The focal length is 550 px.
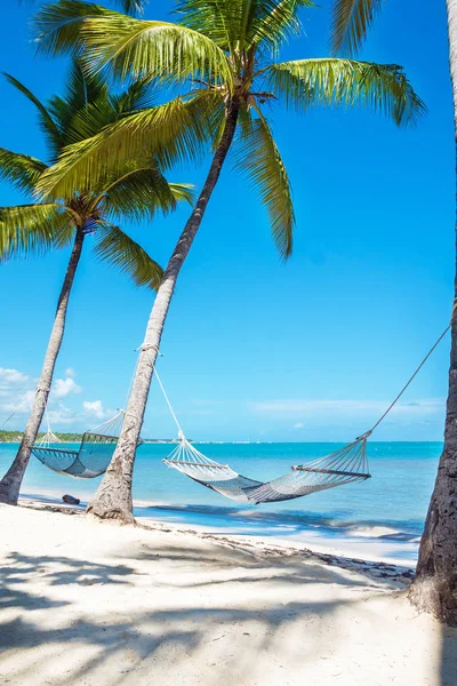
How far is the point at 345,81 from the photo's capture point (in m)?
4.90

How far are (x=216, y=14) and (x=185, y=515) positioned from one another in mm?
7373

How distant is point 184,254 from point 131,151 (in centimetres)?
108

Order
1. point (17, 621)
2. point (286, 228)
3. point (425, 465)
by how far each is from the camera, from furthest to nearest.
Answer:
point (425, 465)
point (286, 228)
point (17, 621)

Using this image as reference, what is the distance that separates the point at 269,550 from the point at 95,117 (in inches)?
193

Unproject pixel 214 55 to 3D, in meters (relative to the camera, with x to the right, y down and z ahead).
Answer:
(-0.11, -2.25, 4.30)

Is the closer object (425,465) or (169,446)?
(425,465)

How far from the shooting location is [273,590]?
2.25 metres

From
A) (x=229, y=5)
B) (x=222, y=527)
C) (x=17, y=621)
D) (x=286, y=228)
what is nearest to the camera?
(x=17, y=621)

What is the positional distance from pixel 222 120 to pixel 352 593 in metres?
4.81

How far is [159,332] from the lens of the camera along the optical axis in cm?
444

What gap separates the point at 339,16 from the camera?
4.35 m

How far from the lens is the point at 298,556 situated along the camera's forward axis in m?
3.47

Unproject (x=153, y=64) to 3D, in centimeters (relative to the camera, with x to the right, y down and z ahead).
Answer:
(-55, -205, 404)

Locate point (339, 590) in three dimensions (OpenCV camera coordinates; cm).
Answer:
(46, 103, 228)

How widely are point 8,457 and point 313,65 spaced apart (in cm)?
3182

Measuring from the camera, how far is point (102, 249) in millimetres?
6922

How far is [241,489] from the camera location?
4.49 metres

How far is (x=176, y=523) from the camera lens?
25.4ft

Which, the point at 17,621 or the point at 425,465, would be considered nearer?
the point at 17,621

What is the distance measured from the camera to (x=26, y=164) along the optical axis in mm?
6055

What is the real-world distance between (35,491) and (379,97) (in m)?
11.8
